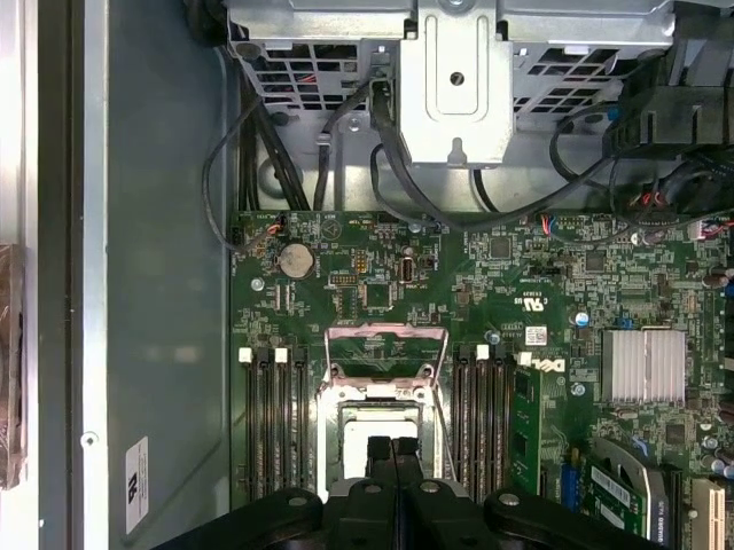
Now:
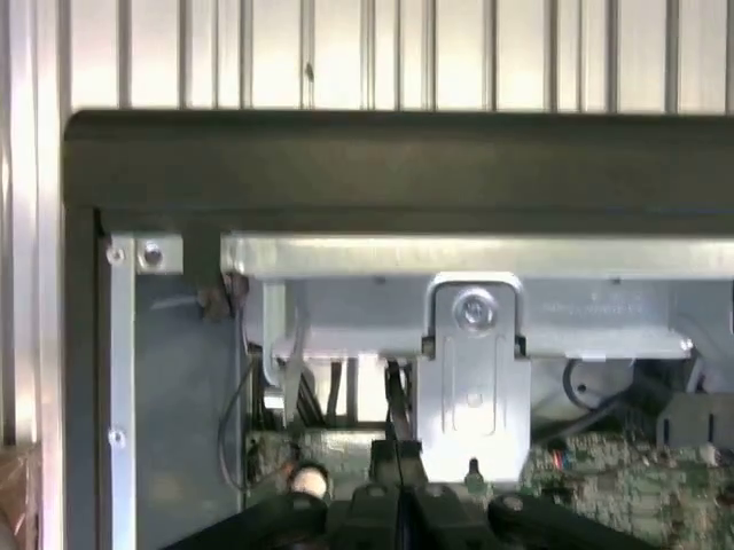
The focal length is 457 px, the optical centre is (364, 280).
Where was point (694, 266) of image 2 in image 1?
out of view
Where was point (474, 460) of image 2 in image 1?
[457, 138]
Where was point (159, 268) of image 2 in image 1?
out of view
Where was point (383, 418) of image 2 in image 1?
[370, 208]
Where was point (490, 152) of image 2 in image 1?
out of view
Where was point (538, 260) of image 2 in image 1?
out of view
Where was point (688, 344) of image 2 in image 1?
[670, 28]
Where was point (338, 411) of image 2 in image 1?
[326, 200]
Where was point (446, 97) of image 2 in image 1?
out of view
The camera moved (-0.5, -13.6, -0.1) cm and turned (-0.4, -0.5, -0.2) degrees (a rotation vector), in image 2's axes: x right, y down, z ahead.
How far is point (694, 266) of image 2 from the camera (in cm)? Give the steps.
In image 1: out of view, so can't triangulate
Depth ~ 12.4 cm
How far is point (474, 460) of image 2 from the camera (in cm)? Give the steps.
In image 1: (457, 138)
Lens distortion: small
Corrected for the turn = (457, 138) rotated by (0.4, 0.5, 0.2) degrees = (462, 135)
Disparity in y = 135 - 460 = -325 px
Pixels from centre = 135 - 280 = -145 px
Depth = (focal length * move down - pixels from centre * move ahead) / disparity = (457 * (-13.6) - (-145) * (-0.1)) / (-325) = (-6215.2 - 14.5) / (-325) = -6229.7 / (-325) = 19.2 cm
